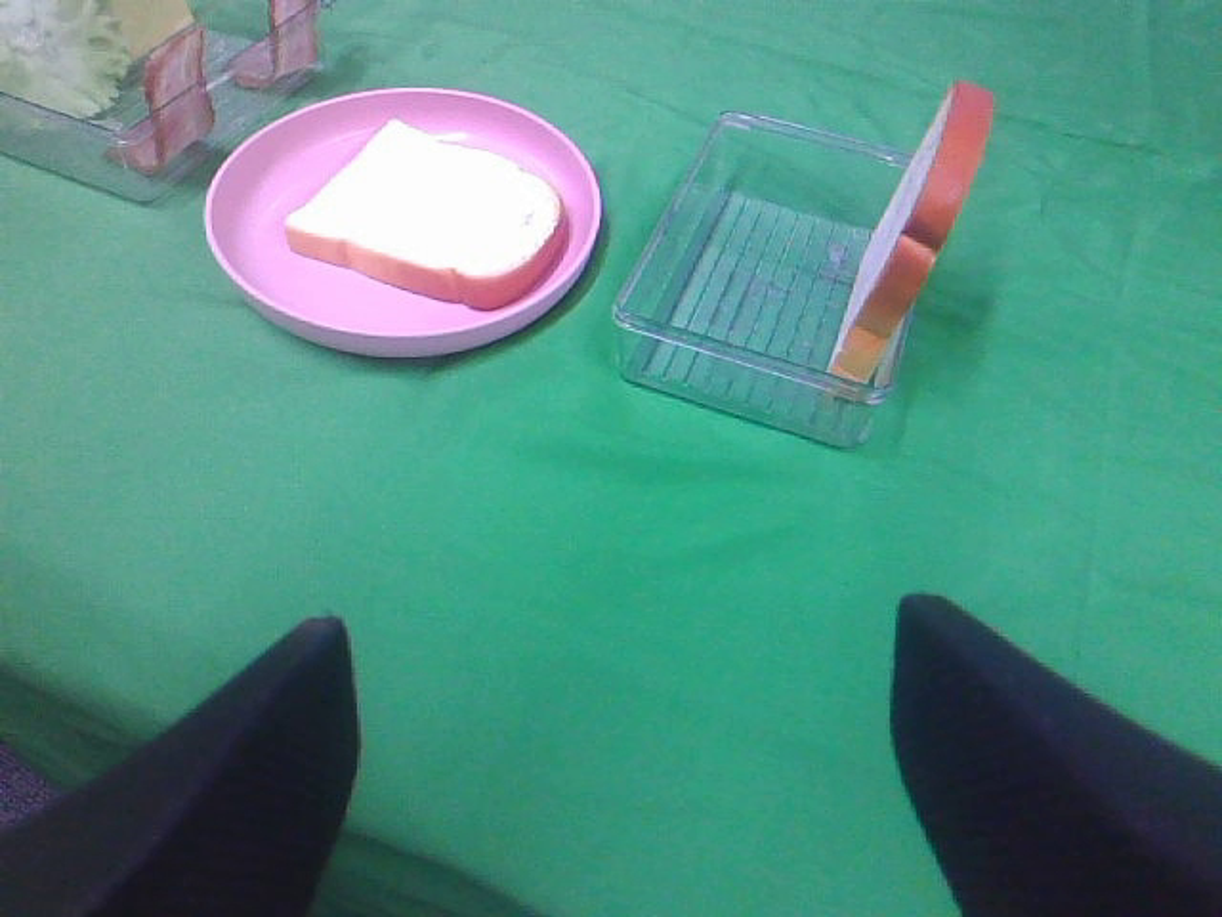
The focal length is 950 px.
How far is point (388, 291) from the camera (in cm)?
50.1
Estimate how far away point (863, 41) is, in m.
0.710
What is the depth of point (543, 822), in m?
0.335
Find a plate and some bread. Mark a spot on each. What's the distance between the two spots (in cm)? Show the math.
Plate: at (333, 306), depth ≈ 49.0 cm
Bread: at (440, 218), depth ≈ 50.2 cm
Offset in the image plane ≈ 7.1 cm
Depth offset = 50.2 − 49.0 = 1.2 cm
Distance = √(offset in the image plane² + depth offset²) = √(7.1² + 1.2²) = 7.2 cm
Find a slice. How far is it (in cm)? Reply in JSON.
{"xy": [927, 201], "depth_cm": 39.7}
